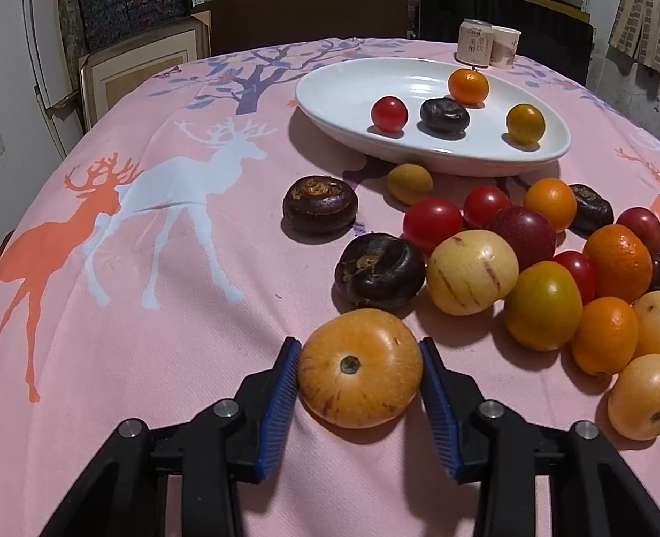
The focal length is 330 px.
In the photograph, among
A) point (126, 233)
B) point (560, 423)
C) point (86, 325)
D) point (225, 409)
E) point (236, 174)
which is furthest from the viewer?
point (236, 174)

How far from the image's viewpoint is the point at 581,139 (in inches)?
11.20

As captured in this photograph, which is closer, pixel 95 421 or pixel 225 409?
pixel 225 409

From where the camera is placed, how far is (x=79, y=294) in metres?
0.15

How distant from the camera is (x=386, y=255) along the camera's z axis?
140mm

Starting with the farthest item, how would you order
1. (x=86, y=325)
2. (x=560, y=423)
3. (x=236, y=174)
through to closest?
(x=236, y=174) > (x=86, y=325) > (x=560, y=423)

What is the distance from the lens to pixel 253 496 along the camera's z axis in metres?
0.09

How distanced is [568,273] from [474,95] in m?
0.26

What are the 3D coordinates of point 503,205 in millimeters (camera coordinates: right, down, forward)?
(98, -36, 167)

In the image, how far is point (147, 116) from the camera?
1.079ft

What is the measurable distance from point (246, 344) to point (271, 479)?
56 millimetres

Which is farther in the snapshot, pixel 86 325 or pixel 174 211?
pixel 174 211

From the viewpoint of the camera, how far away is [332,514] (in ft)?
0.28

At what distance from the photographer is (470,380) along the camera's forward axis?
0.291 feet

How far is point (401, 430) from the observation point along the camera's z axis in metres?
0.11

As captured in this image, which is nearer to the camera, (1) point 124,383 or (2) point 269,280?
(1) point 124,383

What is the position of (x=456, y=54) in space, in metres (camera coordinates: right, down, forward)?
(0.230, -0.407, 0.493)

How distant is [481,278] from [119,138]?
0.37 m

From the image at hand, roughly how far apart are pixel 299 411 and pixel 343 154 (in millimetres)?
192

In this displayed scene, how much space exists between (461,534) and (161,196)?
25.2cm

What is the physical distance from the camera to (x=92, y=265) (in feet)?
0.56

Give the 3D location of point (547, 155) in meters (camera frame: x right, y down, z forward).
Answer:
(0.149, -0.079, 0.181)

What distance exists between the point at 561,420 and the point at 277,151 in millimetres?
261
